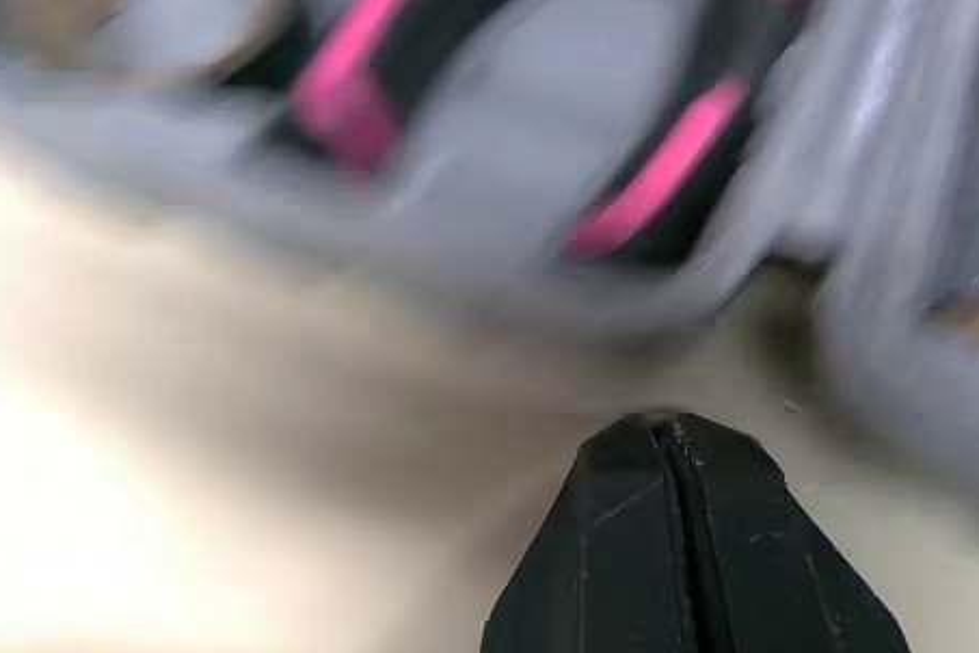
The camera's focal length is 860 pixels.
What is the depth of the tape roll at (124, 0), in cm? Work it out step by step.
Real size ~ 4.1 cm
Opposite edges: (3, 0), (303, 0)
Size in the image = 303 - 3 = 300 px
Distance = focal length * real size / size in the image = 860 * 4.1 / 300 = 11.8 cm
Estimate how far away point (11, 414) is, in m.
0.101
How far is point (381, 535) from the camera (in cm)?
9.6
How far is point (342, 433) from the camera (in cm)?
10.1
